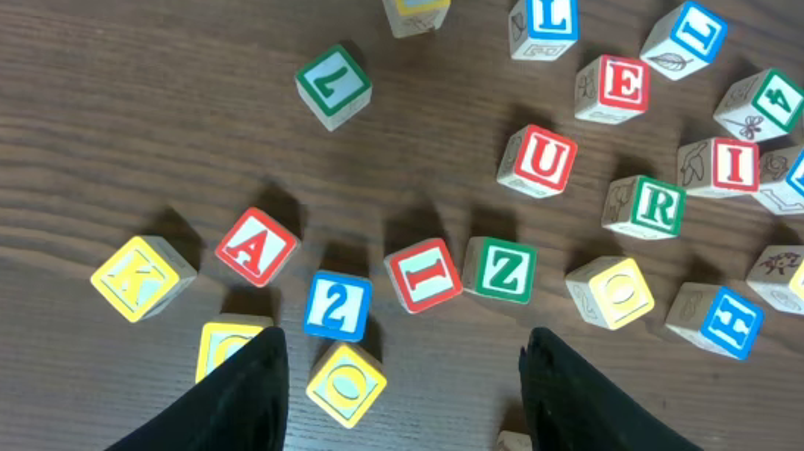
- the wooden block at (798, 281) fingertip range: 28.4 centimeters
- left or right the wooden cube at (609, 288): right
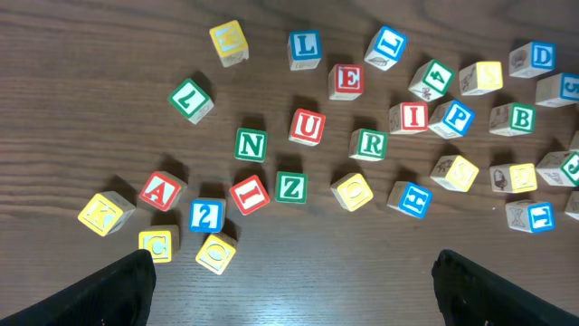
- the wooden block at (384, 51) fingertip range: 28.1 centimeters
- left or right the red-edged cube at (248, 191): left
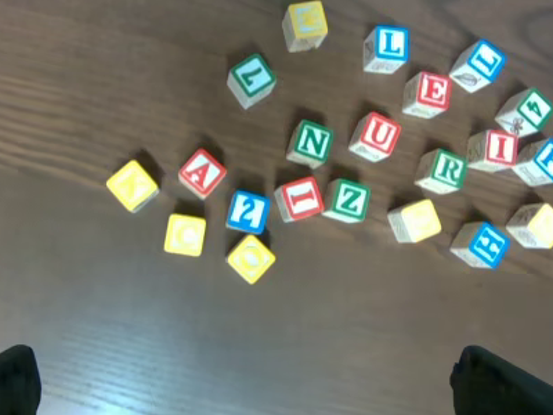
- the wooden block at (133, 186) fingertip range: 28.3 centimeters
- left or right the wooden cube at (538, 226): right
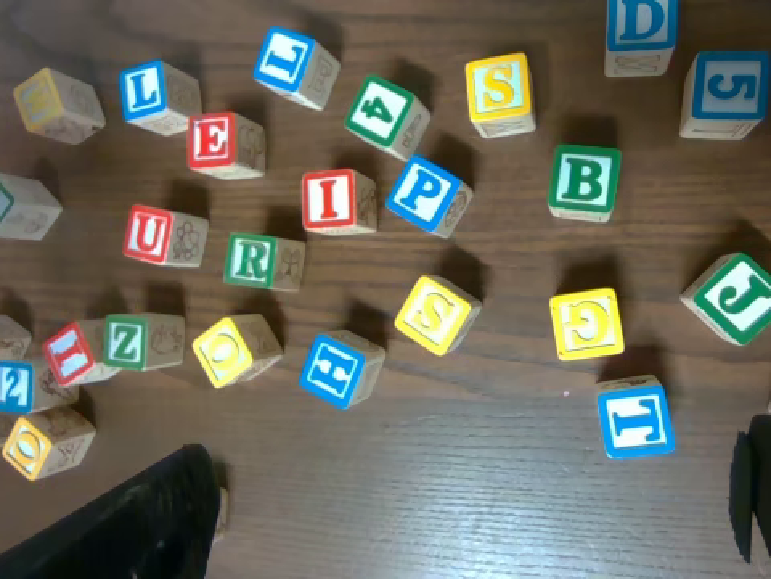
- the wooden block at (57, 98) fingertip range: 35.9 centimeters
